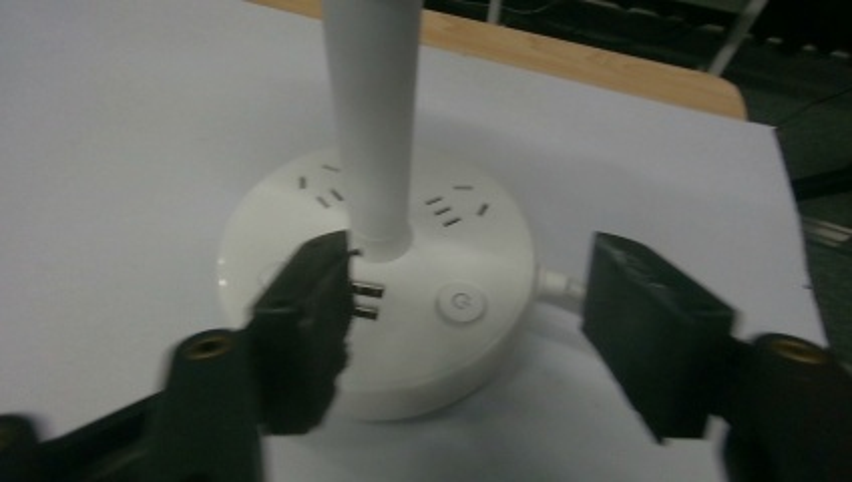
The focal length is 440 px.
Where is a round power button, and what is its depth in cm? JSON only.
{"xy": [461, 304], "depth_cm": 14.7}
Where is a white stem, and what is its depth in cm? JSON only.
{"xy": [370, 121], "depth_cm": 11.5}
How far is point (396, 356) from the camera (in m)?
0.14
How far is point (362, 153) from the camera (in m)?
0.12
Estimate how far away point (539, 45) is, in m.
0.37
